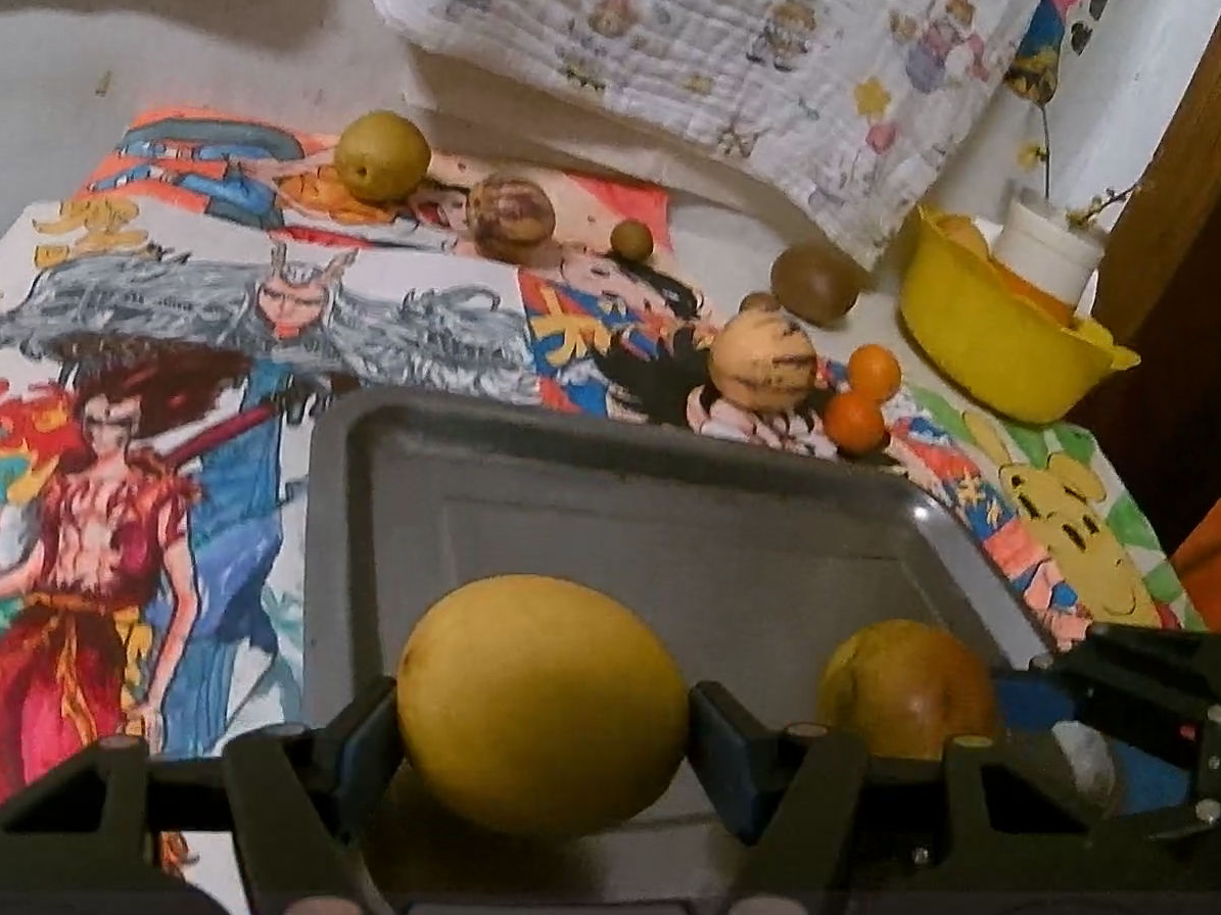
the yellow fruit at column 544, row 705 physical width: 5 cm
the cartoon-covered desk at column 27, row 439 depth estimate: 20 cm
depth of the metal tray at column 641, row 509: 28 cm
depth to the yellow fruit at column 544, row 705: 13 cm
